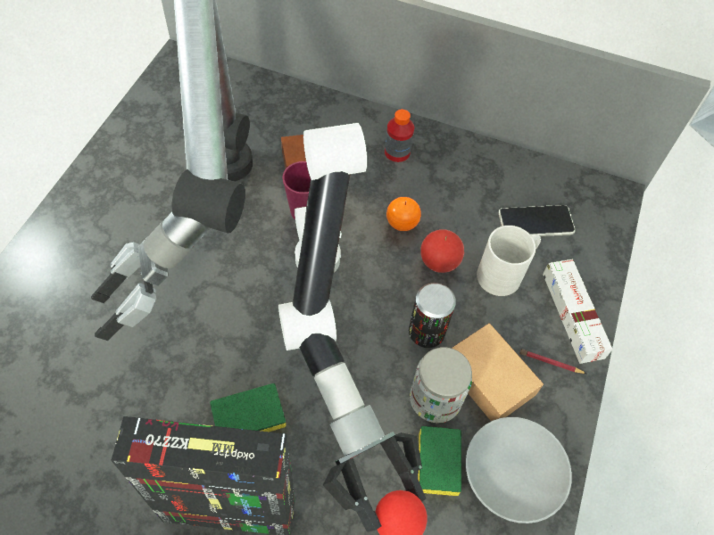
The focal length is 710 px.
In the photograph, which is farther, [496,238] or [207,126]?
[496,238]

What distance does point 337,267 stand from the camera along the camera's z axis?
1.327 meters

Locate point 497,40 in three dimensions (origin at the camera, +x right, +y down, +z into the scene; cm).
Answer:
(26.6, -42.9, 134.3)

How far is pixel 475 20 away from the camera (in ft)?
4.363

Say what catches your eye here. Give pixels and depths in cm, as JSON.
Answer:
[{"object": "sponge", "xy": [440, 460], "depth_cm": 112.1}, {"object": "phone", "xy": [539, 219], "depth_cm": 140.4}, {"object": "pencil", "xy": [551, 361], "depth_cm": 124.1}]

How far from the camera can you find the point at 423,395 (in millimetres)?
1112

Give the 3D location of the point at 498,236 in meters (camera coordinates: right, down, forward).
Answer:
(0.257, -0.056, 1.289)

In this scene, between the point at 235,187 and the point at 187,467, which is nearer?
the point at 187,467

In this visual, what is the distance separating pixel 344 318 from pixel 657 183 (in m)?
1.473

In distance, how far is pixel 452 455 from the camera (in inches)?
44.37

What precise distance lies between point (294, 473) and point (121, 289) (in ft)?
1.523

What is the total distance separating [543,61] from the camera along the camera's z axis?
1.343m

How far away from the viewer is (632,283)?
82.41 inches

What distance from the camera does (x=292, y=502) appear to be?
1.048 m

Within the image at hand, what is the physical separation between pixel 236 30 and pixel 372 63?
32.1 centimetres

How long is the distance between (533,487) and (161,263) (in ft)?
2.204

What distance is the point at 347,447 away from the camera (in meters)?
0.931

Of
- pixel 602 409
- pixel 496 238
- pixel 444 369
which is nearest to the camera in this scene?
pixel 444 369
